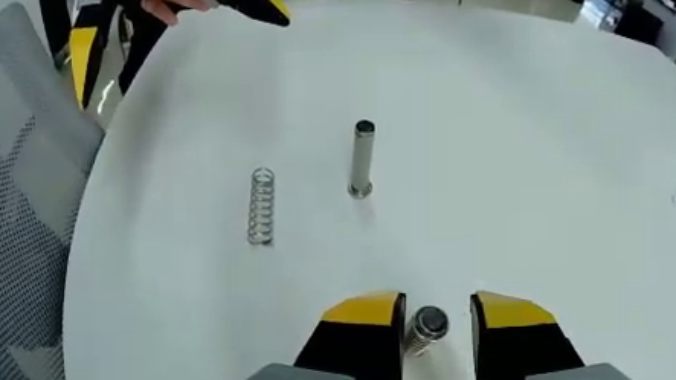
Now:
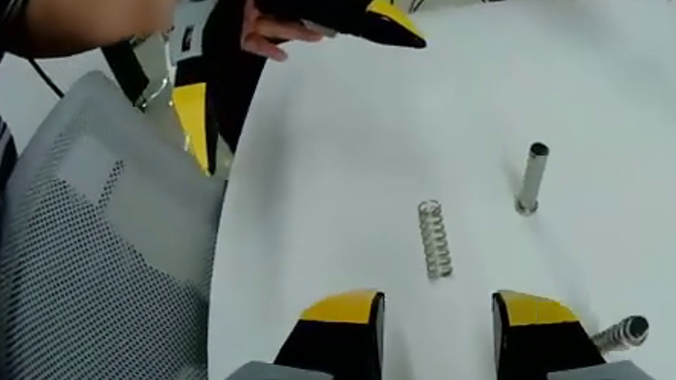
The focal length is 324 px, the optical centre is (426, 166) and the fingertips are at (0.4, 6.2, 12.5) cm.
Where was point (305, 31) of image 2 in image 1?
out of view
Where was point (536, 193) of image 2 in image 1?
[367, 174]
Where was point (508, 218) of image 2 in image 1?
[340, 199]
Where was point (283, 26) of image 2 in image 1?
out of view
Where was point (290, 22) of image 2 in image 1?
out of view
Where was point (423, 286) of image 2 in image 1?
[245, 251]
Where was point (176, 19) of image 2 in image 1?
out of view
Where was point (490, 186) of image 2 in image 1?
[330, 166]
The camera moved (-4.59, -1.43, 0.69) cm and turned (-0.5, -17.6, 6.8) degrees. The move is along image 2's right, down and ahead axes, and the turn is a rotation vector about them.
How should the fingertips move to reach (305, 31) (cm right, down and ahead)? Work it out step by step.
Same point in image 1: out of view, so can't triangulate
Estimated depth ≈ 22.0 cm
Right of the camera ≈ -9.2 cm
Down from the camera ≈ -10.3 cm
From the fingertips = (right, down, depth) - fingertips = (-9.2, -10.3, 22.0) - (0.4, 6.2, 12.5) = (-9.6, -16.5, 9.5) cm
Is that point where the fingertips would close? no
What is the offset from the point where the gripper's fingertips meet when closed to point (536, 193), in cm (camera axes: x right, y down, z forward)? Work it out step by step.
Same point in image 1: (367, 174)
Lens distortion: small
Corrected for the turn = (367, 174) rotated by (0.5, 17.6, -6.8) degrees = (468, 172)
Disparity in x = 468 - 536 = -68 px
Pixels from centre = 468 - 426 = 42 px
Depth = (focal length · move right - pixels from centre · move ahead) / disparity = (324 · (-4.59) - 42 · 0.69) / (-68) = (-1487.16 - 28.98) / (-68) = -1516.14 / (-68) = 22.3 cm
Right of the camera ≈ 8.0 cm
Down from the camera ≈ 1.9 cm
From the fingertips = (right, down, depth) - fingertips = (8.0, 1.9, 22.3) - (0.4, 6.2, 12.5) = (7.6, -4.3, 9.8) cm
Is that point where the fingertips would close? no
